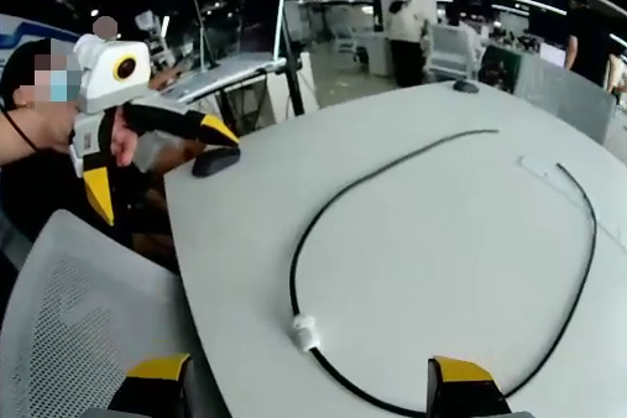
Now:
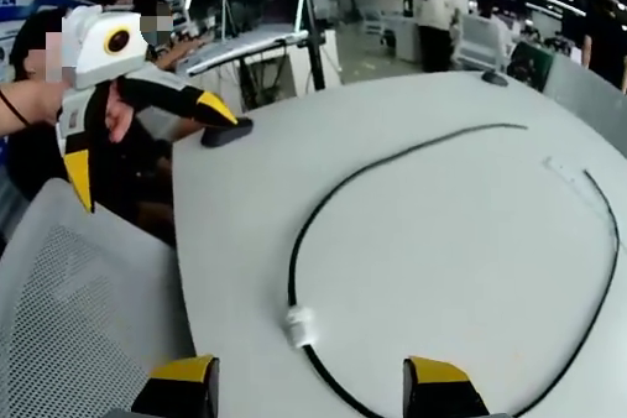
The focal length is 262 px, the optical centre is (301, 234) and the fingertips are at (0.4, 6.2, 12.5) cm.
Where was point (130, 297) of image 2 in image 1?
[141, 319]
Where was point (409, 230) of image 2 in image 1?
[397, 237]
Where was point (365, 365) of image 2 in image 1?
[372, 363]
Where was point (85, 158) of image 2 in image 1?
[105, 175]
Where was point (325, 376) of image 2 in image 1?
[335, 375]
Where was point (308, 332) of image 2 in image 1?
[313, 335]
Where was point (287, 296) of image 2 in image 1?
[291, 306]
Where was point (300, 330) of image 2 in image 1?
[306, 335]
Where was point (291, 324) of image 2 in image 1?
[297, 330]
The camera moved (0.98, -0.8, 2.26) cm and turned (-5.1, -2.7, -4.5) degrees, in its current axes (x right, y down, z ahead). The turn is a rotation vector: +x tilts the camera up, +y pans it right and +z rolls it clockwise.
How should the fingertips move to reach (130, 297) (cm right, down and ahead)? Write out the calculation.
In image 1: (141, 319)
Lens distortion: noticeable, but triangulation still works here
Without the rotation = (141, 319) rotated by (5.1, 2.7, 4.5) degrees = (156, 280)
Parallax in x = 156 − 130 = 26 px
Pixels from centre = 156 − 301 = -145 px
Depth = (focal length × move right − pixels from centre × move ahead) / parallax = (262 × 0.98 − (-145) × 2.26) / 26 = (256.76 − (-327.7)) / 26 = 584.46 / 26 = 22.5 cm
Right of the camera ≈ -17.8 cm
Down from the camera ≈ 6.6 cm
Offset = (right, down, depth) − fingertips = (-17.8, 6.6, 22.5) − (0.4, 6.2, 12.5) = (-18.2, 0.4, 10.0) cm
Would closing now pinch that exact spot? no
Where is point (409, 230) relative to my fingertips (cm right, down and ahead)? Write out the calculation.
In image 1: (397, 237)
Lens distortion: small
Without the rotation = (397, 237) rotated by (5.1, 2.7, 4.5) degrees = (412, 222)
Parallax in y = 222 − 230 = -8 px, too small to triangulate
Depth by eye ≈ 25.6 cm
Right of the camera ≈ 11.3 cm
Down from the camera ≈ -0.4 cm
Offset = (right, down, depth) − fingertips = (11.3, -0.4, 25.6) − (0.4, 6.2, 12.5) = (10.9, -6.6, 13.1) cm
Would closing now pinch that exact spot? no
